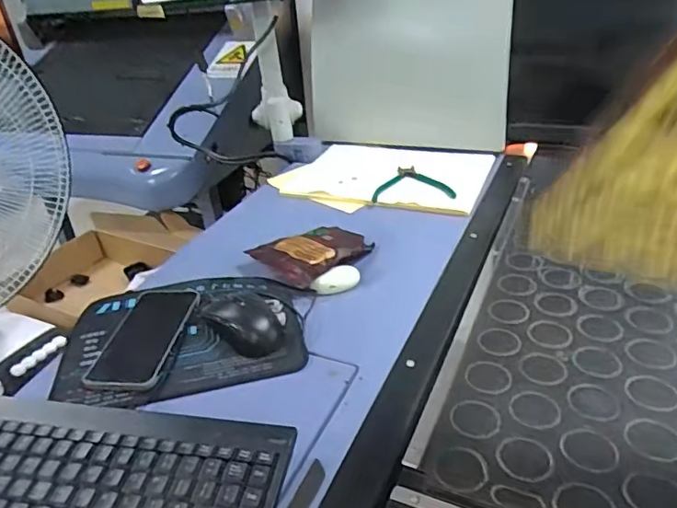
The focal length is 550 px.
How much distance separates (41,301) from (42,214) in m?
0.34

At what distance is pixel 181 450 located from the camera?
429 millimetres

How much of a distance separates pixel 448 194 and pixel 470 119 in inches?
9.96

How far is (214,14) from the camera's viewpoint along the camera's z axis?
1.82 m

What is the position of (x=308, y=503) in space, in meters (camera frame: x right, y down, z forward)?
(-0.023, 0.188, 0.412)

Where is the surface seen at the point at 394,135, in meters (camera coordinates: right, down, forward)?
(0.107, -0.228, 1.065)

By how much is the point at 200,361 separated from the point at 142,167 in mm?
1130

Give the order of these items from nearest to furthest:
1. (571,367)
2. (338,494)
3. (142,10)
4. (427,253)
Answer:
1. (338,494)
2. (571,367)
3. (427,253)
4. (142,10)

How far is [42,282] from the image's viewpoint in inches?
48.92

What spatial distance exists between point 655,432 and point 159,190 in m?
1.43

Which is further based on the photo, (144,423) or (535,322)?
(535,322)

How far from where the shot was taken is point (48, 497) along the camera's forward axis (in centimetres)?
40.3

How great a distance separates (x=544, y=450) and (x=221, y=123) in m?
1.37

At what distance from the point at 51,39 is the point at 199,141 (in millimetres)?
1071

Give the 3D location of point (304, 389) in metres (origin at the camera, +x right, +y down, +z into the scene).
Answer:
(-0.033, 0.128, 0.518)

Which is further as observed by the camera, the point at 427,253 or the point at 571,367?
the point at 427,253

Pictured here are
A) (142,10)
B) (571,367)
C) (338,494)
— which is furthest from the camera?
(142,10)

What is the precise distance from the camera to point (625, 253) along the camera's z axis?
0.64 m

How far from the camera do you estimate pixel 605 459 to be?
0.43m

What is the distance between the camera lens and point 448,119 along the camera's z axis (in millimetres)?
1032

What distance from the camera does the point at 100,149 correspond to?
4.956 feet

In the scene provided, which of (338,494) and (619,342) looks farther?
(619,342)

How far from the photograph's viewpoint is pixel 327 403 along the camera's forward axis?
50.0 centimetres
